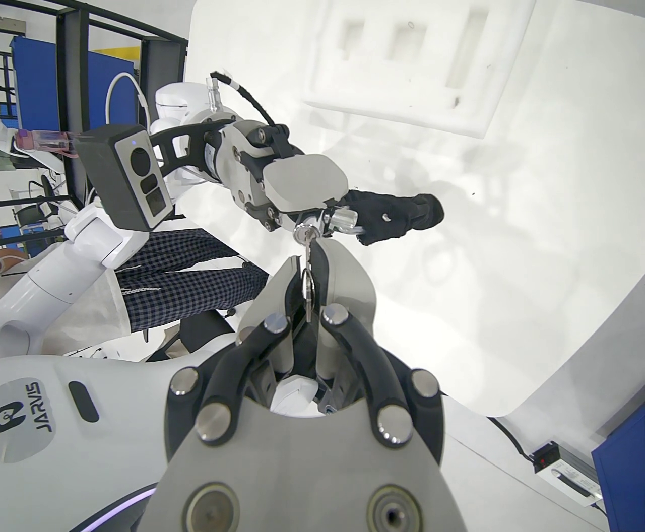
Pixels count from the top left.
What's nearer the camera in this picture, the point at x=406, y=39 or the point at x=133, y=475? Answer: the point at x=133, y=475
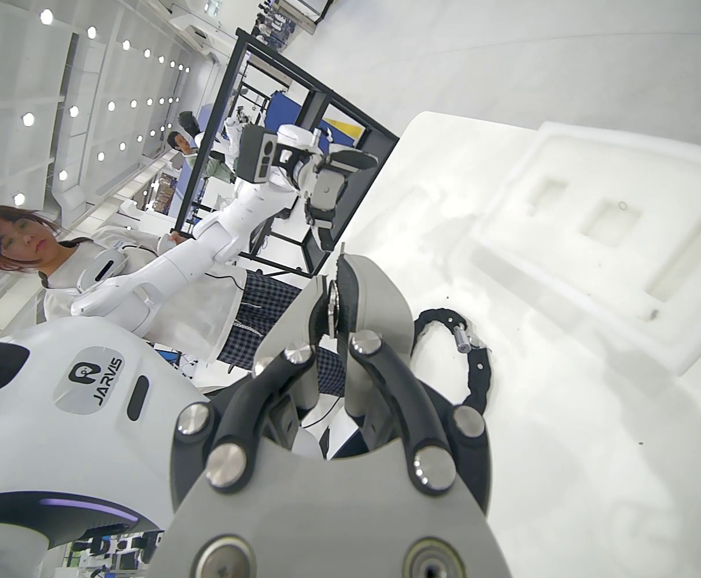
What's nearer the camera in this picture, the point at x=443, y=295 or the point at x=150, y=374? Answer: the point at x=150, y=374
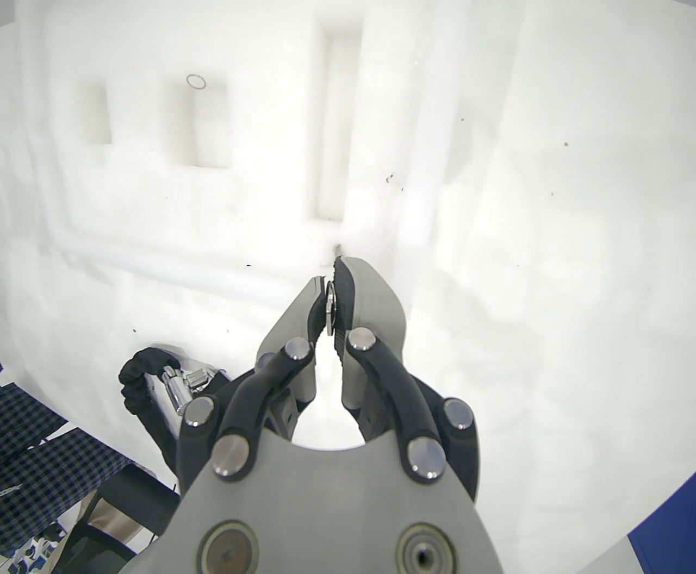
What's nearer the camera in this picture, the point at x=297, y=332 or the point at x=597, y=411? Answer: the point at x=297, y=332
